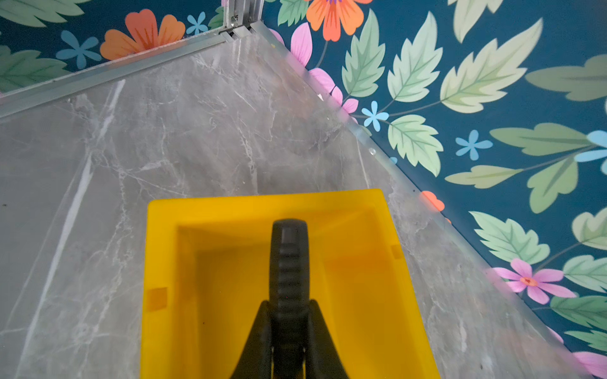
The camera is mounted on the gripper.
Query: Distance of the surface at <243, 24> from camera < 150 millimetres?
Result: No
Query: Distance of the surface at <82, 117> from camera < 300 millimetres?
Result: Yes
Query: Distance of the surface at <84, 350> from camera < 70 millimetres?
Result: No
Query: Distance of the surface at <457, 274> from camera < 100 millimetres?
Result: No
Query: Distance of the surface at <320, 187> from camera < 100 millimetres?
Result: No
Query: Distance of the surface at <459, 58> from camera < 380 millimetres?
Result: Yes
